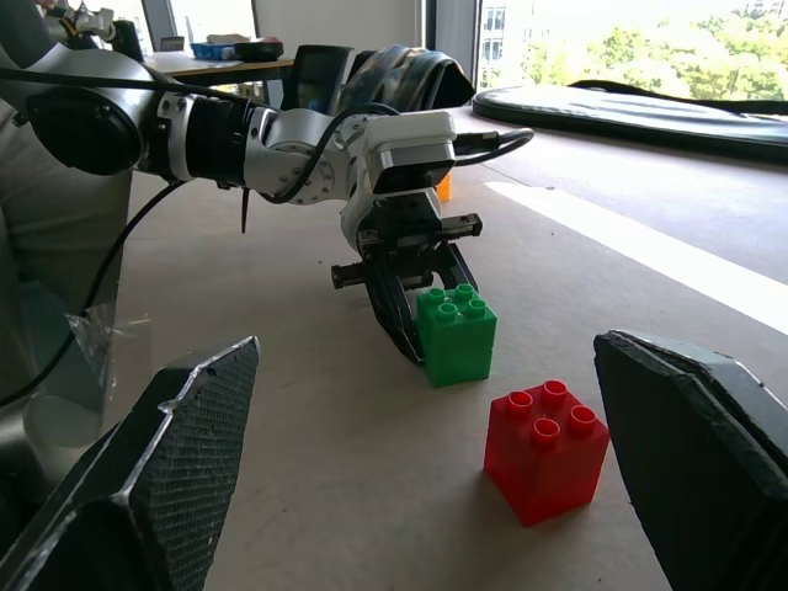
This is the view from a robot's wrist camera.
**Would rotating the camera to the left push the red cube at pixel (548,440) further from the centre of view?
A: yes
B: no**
A

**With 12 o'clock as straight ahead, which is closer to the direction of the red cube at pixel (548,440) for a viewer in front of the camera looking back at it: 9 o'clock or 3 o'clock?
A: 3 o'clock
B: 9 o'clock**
B

